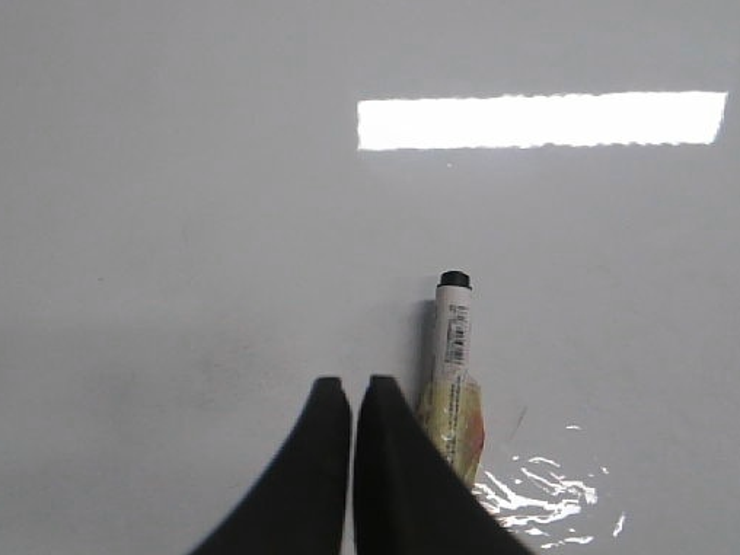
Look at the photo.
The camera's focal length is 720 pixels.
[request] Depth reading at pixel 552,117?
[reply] 14.2 inches
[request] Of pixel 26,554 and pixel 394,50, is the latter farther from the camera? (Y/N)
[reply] Y
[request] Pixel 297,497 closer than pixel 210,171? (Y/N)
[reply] Y
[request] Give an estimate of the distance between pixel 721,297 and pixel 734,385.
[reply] 1.6 inches
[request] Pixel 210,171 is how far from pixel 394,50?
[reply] 4.4 inches
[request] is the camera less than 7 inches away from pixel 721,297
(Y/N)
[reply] N
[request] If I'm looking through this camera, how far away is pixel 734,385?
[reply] 13.7 inches
